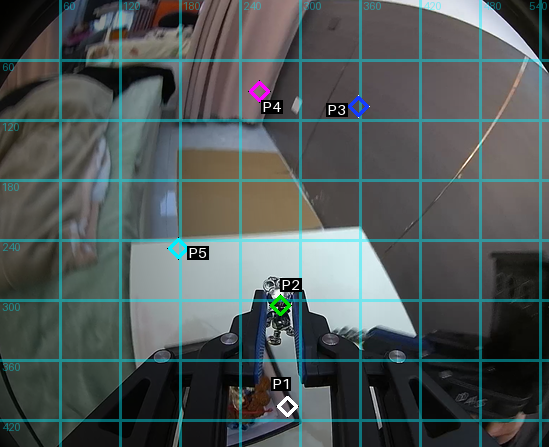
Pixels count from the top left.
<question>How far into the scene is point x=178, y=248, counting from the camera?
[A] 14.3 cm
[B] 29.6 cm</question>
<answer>B</answer>
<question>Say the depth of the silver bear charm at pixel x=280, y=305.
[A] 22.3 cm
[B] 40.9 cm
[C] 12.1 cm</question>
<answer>C</answer>
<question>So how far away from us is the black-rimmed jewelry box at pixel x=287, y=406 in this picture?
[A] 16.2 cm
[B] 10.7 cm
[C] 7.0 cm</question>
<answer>A</answer>
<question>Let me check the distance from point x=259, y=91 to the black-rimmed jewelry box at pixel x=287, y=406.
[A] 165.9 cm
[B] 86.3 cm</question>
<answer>A</answer>
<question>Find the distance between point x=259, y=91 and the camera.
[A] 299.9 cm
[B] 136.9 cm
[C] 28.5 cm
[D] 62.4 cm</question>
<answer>B</answer>
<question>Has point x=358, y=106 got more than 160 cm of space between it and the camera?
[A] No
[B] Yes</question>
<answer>A</answer>
